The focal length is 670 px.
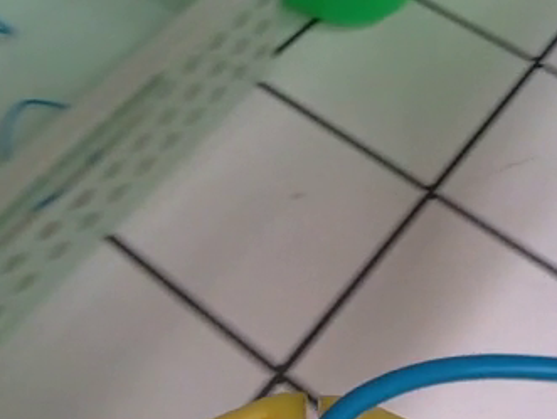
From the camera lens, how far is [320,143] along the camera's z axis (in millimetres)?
288

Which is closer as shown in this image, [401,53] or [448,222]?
[448,222]

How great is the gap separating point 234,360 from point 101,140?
8.9 centimetres

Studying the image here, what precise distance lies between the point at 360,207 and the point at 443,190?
37 mm

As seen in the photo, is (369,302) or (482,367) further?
(369,302)

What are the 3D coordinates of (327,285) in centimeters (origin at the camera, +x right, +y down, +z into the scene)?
(1.9, 2.8, 25.2)

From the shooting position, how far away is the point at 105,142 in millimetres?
213

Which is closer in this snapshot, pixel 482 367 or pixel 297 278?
pixel 482 367

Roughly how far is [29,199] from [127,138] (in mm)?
44

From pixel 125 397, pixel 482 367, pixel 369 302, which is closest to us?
pixel 482 367

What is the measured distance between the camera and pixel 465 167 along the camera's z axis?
0.283 metres

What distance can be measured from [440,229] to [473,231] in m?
0.014

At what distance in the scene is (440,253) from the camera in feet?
0.855

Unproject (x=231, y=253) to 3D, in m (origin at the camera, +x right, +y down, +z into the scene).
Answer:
(-0.018, 0.017, 0.258)

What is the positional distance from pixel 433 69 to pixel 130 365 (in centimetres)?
19.1

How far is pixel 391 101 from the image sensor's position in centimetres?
30.1

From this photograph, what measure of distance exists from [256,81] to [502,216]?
12.2 cm

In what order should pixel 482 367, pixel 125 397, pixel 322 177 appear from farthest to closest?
pixel 322 177 → pixel 125 397 → pixel 482 367

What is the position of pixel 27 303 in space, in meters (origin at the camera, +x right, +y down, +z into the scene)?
(-0.086, 0.032, 0.234)

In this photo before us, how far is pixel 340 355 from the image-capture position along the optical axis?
0.237 metres

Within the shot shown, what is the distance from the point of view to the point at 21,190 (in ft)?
0.575

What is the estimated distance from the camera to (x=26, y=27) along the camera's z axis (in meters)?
0.316

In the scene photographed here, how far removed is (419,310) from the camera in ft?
0.812
